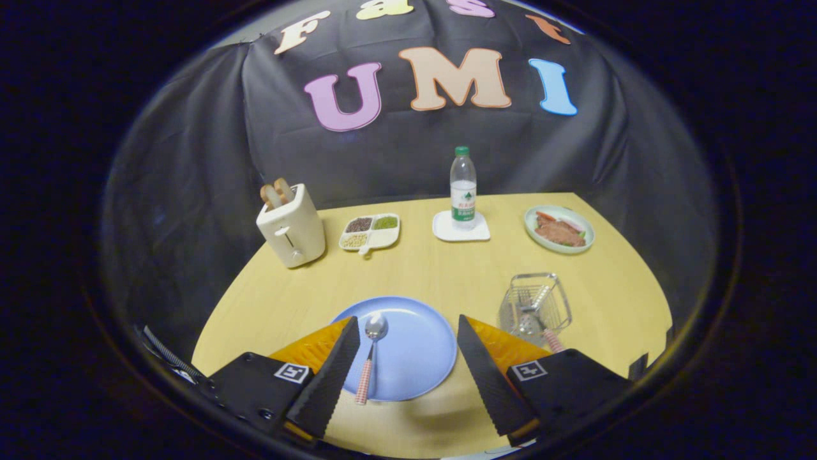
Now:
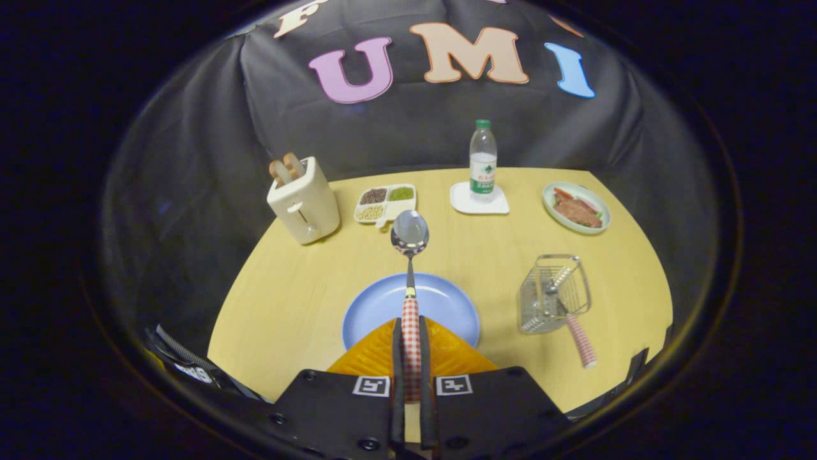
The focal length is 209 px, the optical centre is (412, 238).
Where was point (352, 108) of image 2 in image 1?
[343, 137]
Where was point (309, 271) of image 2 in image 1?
[293, 293]
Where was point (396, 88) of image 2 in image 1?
[384, 116]
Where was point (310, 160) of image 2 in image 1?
[300, 186]
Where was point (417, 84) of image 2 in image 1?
[404, 112]
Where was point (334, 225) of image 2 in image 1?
[319, 251]
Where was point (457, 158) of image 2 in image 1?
[441, 188]
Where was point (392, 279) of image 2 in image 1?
[371, 302]
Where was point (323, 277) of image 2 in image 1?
[306, 300]
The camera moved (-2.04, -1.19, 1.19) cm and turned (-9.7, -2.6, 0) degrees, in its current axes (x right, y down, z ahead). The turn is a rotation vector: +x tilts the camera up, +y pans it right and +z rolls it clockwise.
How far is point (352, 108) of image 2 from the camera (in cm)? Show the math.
Match in image 1: (343, 137)
Lens distortion: too large to triangulate
Depth ~ 55.8 cm
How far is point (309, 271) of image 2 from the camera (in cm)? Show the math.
Match in image 1: (293, 293)
Lens distortion: too large to triangulate
Depth ~ 41.2 cm
